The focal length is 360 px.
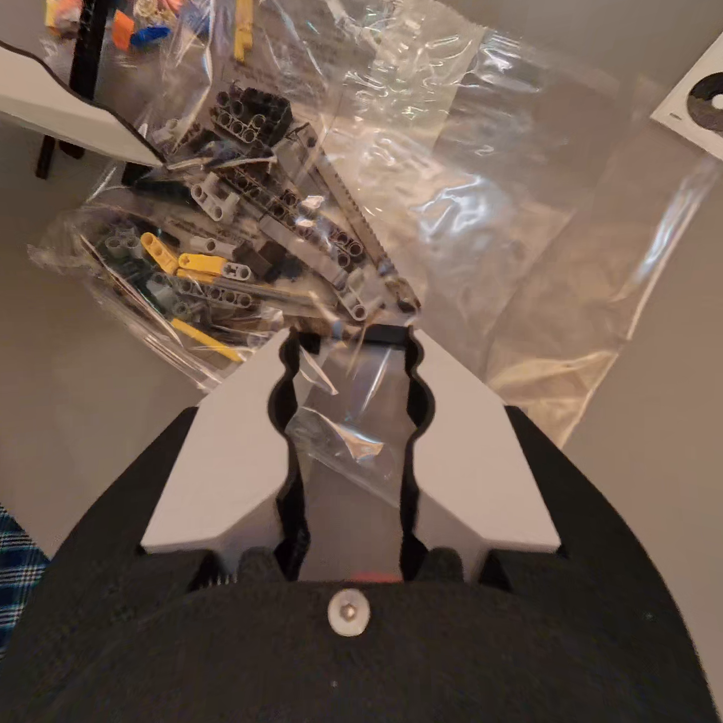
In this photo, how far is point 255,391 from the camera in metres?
0.10

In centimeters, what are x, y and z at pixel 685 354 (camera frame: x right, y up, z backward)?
(12.8, 0.3, -14.5)

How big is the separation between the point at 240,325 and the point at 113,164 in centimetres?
12.0

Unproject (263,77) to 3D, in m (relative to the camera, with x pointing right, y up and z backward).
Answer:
(-0.050, 0.144, -0.182)

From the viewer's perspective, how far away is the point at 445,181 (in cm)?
16.4

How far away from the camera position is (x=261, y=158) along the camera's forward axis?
174mm

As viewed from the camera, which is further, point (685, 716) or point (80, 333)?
point (80, 333)

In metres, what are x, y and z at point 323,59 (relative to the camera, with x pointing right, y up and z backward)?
(-0.019, 0.149, -0.177)

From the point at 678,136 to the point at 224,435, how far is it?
0.677 ft

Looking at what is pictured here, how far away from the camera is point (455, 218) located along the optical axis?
6.39 inches

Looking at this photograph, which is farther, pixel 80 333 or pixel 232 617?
pixel 80 333

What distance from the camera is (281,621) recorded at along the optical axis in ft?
0.16

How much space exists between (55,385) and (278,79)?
0.20m

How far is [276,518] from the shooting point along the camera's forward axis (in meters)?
0.07

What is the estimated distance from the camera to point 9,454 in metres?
0.19

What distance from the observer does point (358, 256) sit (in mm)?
167

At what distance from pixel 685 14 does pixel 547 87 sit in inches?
2.29

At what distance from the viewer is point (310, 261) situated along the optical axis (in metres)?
0.17

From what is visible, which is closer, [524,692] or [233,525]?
[524,692]

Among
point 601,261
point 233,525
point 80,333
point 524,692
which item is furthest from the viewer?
point 80,333

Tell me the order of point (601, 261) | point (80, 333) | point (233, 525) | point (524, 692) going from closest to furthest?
point (524, 692) → point (233, 525) → point (601, 261) → point (80, 333)

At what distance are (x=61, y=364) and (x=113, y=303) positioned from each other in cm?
4.5

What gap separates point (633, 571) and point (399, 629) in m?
0.04
